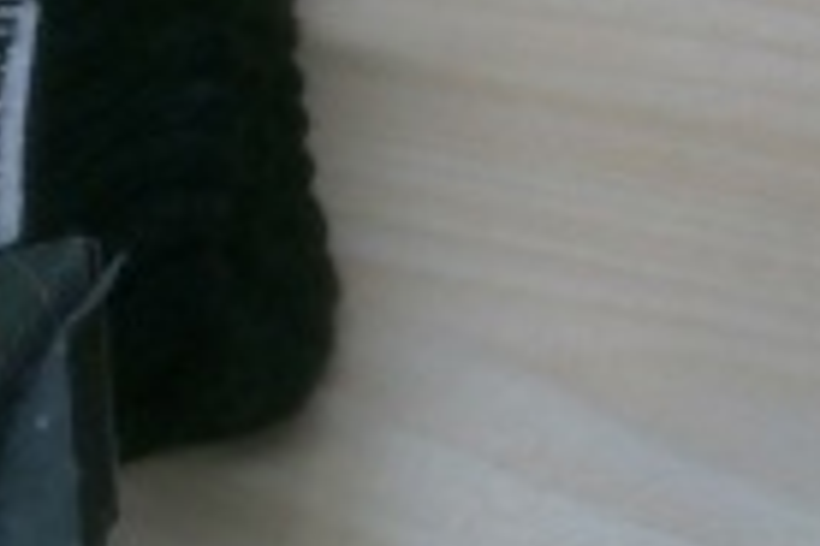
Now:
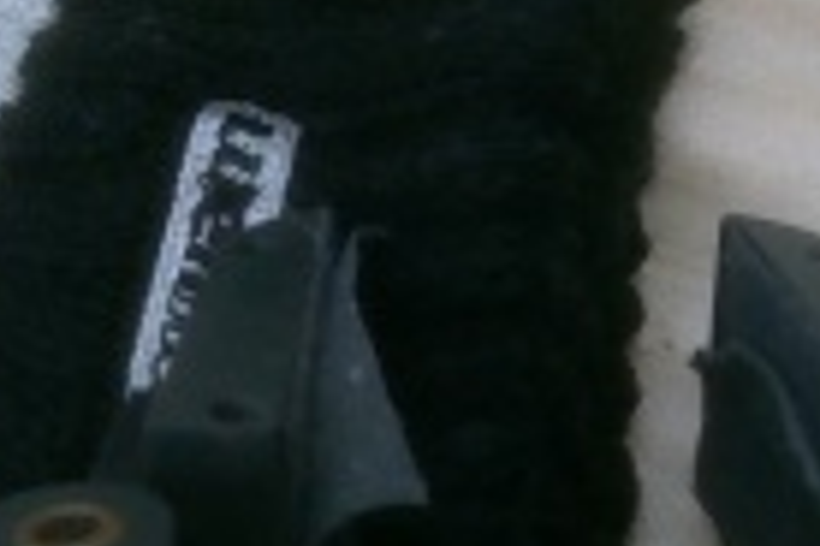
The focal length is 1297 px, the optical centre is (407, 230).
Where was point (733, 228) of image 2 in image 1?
on the gripper
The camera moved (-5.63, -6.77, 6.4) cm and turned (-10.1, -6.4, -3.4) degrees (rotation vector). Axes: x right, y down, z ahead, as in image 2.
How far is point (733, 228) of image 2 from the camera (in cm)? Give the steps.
In image 1: it moves with the camera, so can't triangulate
Depth by eye ~ 9.7 cm
